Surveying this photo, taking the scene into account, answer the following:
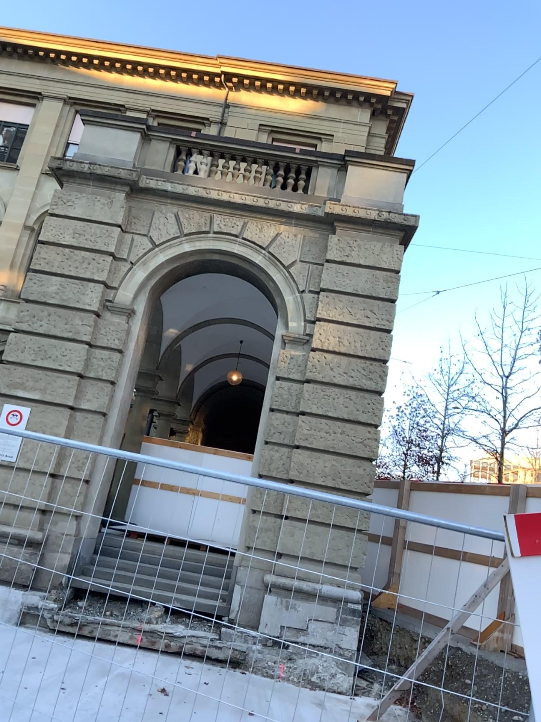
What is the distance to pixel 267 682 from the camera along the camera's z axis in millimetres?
2408

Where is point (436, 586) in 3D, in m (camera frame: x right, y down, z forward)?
(0.66, 0.92, 2.37)

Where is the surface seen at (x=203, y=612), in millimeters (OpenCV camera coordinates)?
(-291, 1128, 2621)

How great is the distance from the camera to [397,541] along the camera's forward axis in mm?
2473

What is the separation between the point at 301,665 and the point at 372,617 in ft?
1.16

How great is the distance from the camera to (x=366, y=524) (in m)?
2.51

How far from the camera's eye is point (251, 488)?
2.71m

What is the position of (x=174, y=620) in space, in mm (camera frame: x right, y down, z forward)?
(-416, 1170, 2631)

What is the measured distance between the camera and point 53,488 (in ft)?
9.90

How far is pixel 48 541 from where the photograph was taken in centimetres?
295

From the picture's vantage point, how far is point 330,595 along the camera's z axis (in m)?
2.48

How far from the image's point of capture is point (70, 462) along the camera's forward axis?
9.96 feet

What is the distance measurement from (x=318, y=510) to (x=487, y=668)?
856 millimetres

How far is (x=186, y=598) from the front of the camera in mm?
2645
